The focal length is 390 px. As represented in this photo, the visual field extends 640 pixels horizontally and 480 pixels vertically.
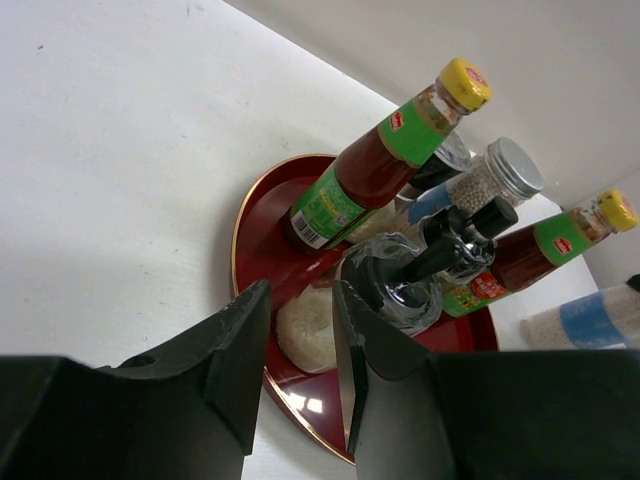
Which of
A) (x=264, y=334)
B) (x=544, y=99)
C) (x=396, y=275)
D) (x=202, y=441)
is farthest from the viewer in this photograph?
(x=544, y=99)

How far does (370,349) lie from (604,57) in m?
0.729

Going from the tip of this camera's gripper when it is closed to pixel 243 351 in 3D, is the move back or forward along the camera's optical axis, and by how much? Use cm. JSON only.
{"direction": "back", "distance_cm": 4.6}

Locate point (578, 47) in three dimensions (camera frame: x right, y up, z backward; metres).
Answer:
(0.393, 0.293, -0.571)

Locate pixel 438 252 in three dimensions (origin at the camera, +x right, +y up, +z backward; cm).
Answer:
(6.7, -0.4, -20.7)

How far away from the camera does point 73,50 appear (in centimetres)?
32.1

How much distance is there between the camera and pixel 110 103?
0.315 meters

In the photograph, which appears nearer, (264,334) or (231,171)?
(264,334)

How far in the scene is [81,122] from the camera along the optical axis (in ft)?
0.960

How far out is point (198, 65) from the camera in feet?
1.306

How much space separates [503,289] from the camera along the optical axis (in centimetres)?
35.0

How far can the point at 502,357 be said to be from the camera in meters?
0.033

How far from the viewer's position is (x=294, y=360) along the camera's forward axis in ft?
0.935

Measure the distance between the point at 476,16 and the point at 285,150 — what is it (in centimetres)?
35.9

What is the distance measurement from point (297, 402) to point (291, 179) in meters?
0.208

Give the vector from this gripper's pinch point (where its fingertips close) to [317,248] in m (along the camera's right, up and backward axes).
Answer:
(0.009, 0.014, -0.186)

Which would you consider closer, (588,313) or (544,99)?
(588,313)

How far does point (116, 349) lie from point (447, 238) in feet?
0.663

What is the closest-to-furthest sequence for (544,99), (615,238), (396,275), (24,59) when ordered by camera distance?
(396,275) < (24,59) < (544,99) < (615,238)

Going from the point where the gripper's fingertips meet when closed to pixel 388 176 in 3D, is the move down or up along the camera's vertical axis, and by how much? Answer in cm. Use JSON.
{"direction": "up", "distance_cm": 6.4}

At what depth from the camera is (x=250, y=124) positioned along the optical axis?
398 mm

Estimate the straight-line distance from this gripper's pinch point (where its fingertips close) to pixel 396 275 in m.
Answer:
0.092

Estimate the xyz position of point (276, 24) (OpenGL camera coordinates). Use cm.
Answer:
(-5.2, 31.6, -55.2)

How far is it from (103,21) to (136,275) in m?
0.256

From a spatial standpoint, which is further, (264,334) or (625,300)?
(625,300)

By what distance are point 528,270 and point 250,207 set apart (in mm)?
242

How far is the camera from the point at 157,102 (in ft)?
1.127
